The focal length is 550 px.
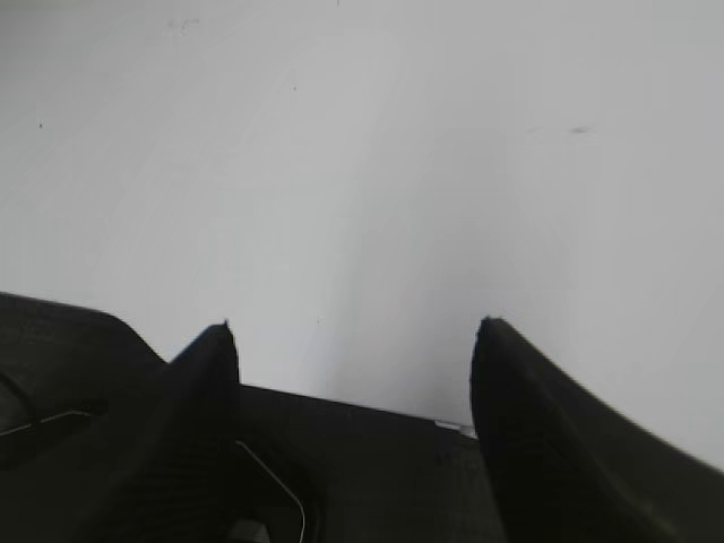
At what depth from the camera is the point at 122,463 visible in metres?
0.070

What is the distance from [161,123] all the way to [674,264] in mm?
307

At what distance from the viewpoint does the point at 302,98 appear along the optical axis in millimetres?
334

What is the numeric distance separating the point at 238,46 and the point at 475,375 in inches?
11.32

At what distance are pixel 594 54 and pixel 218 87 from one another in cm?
22.8

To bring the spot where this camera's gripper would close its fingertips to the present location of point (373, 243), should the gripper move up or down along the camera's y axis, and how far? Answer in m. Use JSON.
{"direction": "up", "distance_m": 0.030}

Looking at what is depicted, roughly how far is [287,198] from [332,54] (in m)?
0.094

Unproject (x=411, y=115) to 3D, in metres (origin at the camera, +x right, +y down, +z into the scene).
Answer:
(0.028, -0.081, 0.332)

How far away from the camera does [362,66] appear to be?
1.110ft

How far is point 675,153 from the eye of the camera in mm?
326

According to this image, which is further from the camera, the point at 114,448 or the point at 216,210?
the point at 216,210

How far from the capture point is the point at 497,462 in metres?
0.106

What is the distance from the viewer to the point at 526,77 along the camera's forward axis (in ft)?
1.103

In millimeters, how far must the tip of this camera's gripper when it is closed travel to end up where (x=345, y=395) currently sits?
188

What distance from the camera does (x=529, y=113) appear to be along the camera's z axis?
33.2 cm

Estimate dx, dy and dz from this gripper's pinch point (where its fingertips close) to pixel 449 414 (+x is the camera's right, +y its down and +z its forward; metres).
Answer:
(0.047, 0.062, 0.178)

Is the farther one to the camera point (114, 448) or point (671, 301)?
point (671, 301)

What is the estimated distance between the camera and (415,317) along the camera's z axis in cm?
30.9

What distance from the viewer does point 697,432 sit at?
0.975ft

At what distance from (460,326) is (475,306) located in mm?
14

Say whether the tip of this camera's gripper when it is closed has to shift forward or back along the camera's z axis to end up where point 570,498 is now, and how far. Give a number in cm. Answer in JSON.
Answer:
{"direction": "back", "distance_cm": 4.7}

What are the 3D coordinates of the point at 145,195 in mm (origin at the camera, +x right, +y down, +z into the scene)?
(-127, -32, 323)

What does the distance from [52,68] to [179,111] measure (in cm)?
8.3

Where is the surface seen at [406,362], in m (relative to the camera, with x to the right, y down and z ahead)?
(0.023, 0.061, 0.304)

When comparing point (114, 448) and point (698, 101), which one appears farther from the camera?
point (698, 101)
